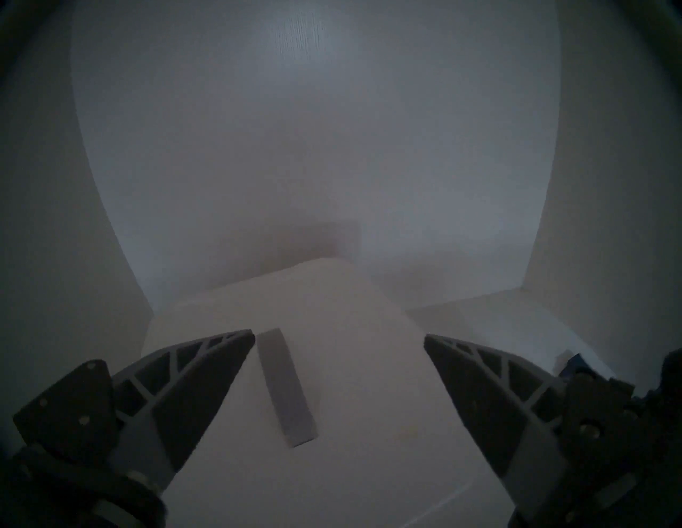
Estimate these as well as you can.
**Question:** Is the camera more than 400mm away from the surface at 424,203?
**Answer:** yes

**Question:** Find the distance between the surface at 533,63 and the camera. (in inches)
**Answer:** Roughly 16.6in from the viewpoint.

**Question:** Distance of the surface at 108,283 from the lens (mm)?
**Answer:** It's about 423mm away.

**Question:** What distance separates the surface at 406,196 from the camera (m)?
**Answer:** Approximately 0.525m.

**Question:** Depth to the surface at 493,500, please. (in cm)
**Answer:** It's roughly 20.0cm from the lens.

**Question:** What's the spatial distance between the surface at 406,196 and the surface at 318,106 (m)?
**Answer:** Roughly 0.240m.

